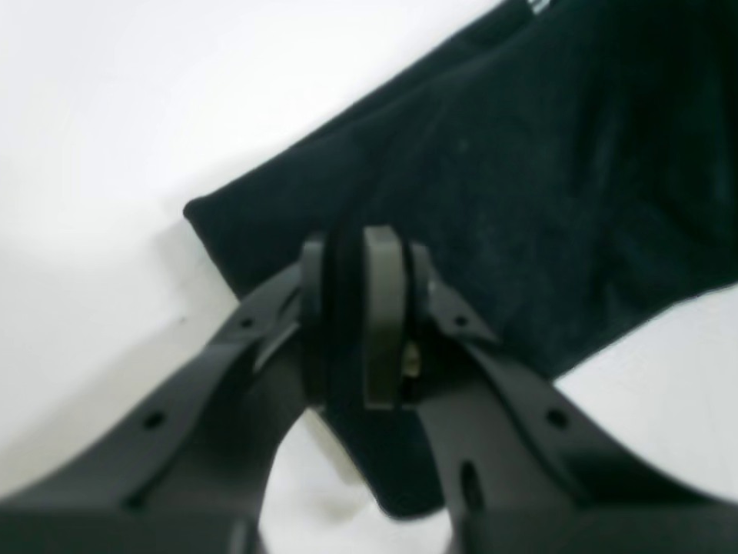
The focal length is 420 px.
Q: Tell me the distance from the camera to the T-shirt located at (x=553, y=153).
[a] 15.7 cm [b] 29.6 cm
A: a
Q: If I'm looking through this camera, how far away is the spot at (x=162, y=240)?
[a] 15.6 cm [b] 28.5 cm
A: a
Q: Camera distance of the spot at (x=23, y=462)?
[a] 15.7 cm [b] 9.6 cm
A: a
